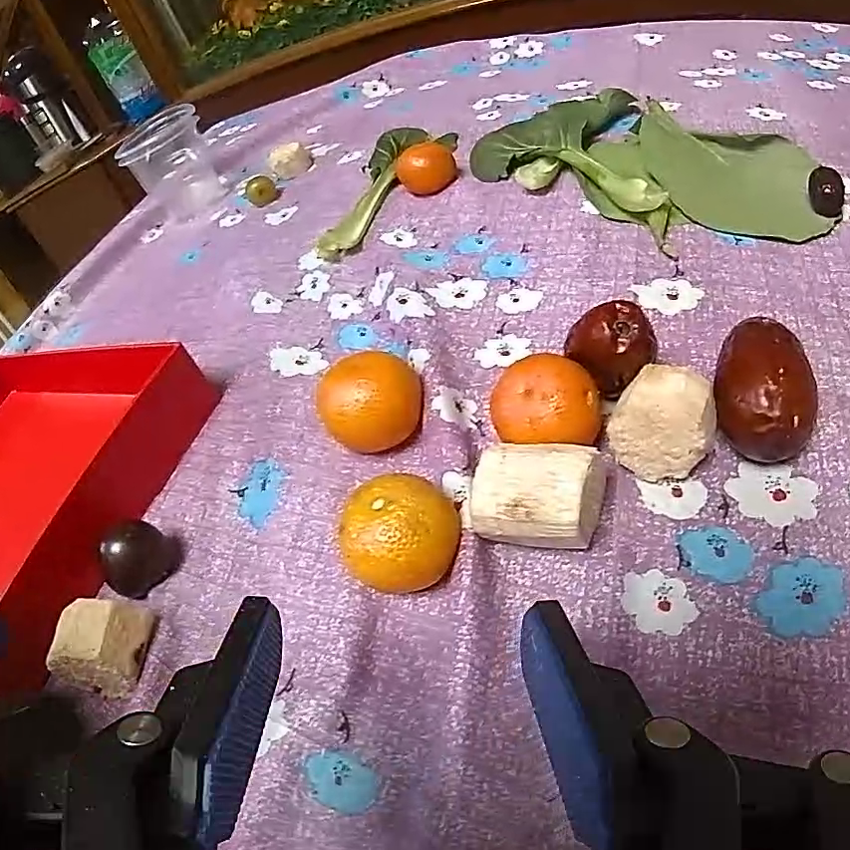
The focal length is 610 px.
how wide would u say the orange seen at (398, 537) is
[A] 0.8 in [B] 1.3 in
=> B
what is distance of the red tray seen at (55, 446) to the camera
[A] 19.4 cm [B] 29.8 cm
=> B
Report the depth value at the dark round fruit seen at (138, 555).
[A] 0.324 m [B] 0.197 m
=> B
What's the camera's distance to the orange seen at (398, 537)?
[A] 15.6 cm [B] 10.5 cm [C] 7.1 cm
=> A
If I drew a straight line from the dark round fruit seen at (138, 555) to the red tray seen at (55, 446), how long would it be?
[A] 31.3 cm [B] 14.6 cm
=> B
